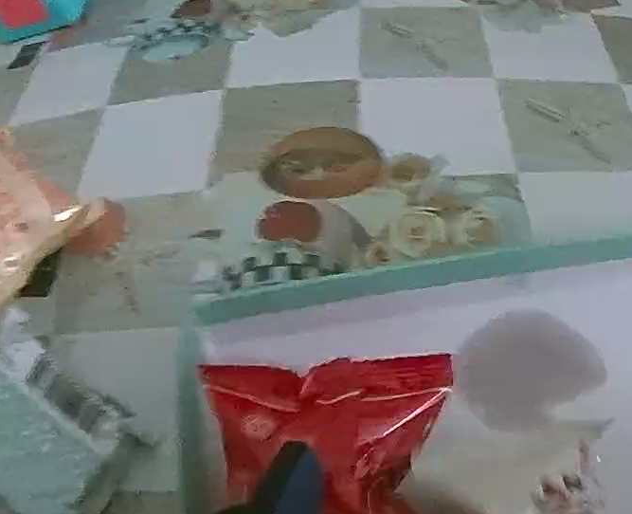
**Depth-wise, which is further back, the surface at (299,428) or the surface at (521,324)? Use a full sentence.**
For the surface at (299,428) versus the surface at (521,324), the deeper object is the surface at (521,324).

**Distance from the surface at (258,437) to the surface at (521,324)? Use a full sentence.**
The actual distance between the surface at (521,324) and the surface at (258,437) is close to 0.105 metres.

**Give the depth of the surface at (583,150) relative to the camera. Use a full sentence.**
Looking through the camera, the surface at (583,150) is about 0.239 metres away.

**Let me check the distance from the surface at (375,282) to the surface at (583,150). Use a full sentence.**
The segment joining the surface at (375,282) and the surface at (583,150) has a length of 0.125 metres.

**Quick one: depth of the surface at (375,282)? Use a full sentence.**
The surface at (375,282) lies at roughly 0.189 metres from the camera.

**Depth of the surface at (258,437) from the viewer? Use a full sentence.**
The range from the camera to the surface at (258,437) is 0.149 metres.

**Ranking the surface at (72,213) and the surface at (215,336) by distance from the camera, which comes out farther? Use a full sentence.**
Ranking the surface at (72,213) and the surface at (215,336) by depth, the farther comes out as the surface at (72,213).

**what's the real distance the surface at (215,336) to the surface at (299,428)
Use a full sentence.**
From the surface at (215,336) to the surface at (299,428) it is 0.060 metres.

